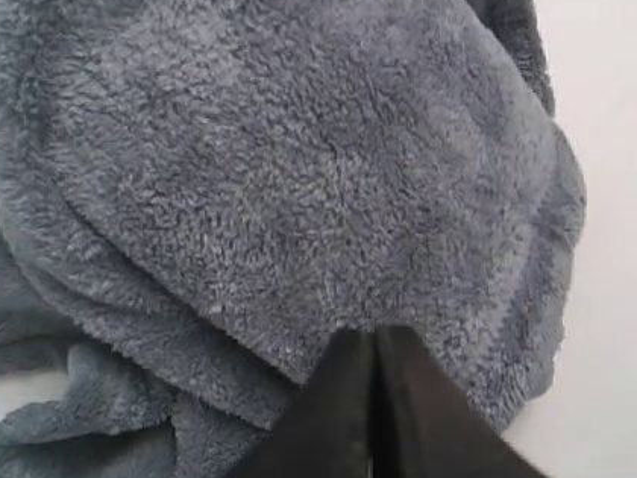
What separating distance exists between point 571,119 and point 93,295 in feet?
0.654

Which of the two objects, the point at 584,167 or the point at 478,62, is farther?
the point at 584,167

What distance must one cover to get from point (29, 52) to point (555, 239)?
159mm

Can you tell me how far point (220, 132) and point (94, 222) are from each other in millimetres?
50

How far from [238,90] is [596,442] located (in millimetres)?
229

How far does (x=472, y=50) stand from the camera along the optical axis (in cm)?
21.2

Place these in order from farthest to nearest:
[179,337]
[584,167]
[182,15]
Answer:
[584,167], [179,337], [182,15]

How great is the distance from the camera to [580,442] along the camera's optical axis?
325 millimetres

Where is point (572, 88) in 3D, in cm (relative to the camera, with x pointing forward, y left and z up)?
(30.4, -10.6, 6.3)

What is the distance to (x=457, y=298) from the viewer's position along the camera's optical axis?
0.208m

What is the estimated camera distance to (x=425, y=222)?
0.207 meters

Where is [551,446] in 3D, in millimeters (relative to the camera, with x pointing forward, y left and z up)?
(326, -102, -91)

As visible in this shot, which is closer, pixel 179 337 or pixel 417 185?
pixel 417 185

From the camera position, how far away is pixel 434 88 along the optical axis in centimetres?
20.6

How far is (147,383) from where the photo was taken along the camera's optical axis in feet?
0.905

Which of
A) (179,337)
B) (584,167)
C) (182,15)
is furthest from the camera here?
(584,167)

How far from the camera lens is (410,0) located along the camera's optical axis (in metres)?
0.201

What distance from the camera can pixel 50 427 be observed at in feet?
0.903

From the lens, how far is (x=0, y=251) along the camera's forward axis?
0.275 metres

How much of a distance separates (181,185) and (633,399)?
8.82 inches

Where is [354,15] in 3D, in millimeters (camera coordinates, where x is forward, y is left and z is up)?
(198, -10, 60)

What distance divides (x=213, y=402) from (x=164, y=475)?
0.149ft
